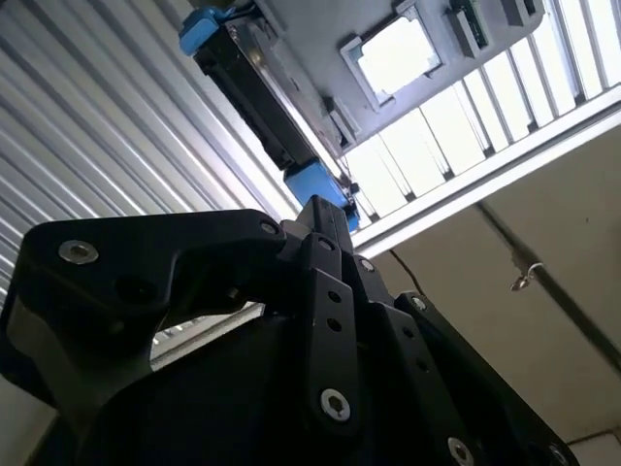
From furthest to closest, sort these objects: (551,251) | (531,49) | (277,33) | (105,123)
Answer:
(551,251)
(105,123)
(531,49)
(277,33)

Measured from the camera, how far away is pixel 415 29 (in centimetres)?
27.0

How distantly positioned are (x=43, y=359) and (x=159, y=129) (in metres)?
0.292

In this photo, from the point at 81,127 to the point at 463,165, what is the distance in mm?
336

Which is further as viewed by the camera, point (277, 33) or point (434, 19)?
point (434, 19)

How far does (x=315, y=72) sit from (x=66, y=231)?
25.9cm

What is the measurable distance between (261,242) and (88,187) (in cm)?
32.1

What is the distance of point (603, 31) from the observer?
0.956 ft

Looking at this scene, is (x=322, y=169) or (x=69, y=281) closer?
(x=69, y=281)

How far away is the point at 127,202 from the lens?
36.3cm

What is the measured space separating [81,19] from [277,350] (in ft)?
1.041

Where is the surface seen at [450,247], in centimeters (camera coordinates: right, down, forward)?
(20.1, 2.1, 54.7)

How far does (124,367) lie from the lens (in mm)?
67

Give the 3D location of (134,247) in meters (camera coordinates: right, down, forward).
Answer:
(-0.037, 0.003, 0.080)

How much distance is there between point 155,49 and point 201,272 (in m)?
0.265

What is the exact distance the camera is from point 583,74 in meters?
0.307

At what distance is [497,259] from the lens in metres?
0.558

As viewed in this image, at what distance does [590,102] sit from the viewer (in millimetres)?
318

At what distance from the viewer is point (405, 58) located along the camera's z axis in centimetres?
27.9

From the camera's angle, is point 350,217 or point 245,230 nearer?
point 245,230

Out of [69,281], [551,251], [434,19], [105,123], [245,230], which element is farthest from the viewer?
[551,251]

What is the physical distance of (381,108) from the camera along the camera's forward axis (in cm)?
30.5

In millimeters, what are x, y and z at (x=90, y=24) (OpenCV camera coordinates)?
(-163, -155, 283)
